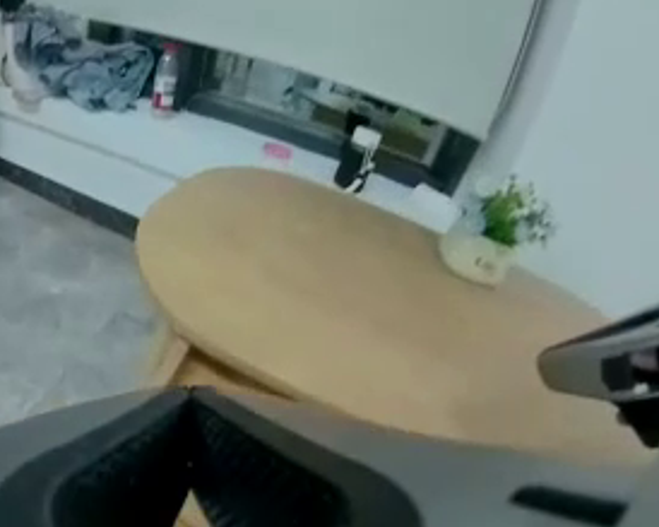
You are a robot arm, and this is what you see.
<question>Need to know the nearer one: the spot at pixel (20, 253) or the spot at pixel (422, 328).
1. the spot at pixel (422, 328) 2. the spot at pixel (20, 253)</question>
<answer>1</answer>
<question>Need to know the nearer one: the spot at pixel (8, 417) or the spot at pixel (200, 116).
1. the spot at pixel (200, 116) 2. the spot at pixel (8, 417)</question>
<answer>2</answer>
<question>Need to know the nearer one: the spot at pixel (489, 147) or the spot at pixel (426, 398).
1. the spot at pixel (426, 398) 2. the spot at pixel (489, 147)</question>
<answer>1</answer>
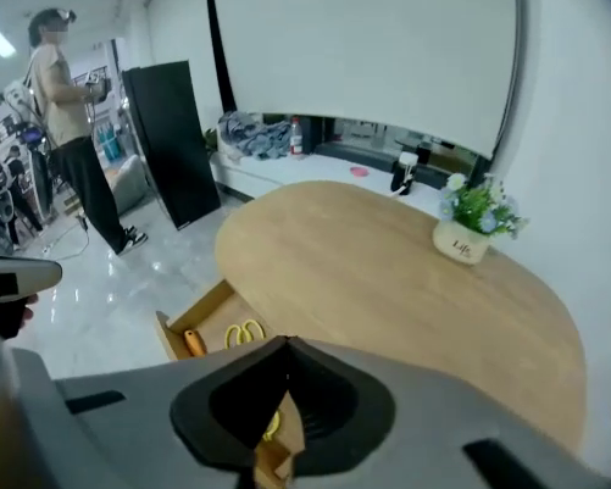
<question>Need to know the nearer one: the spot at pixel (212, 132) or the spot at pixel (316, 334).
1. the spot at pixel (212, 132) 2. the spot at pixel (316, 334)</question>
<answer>2</answer>
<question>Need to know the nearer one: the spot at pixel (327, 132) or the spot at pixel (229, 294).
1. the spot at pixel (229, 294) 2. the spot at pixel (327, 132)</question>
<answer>1</answer>
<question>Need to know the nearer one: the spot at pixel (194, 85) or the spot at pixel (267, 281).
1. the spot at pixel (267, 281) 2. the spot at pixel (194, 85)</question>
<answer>1</answer>
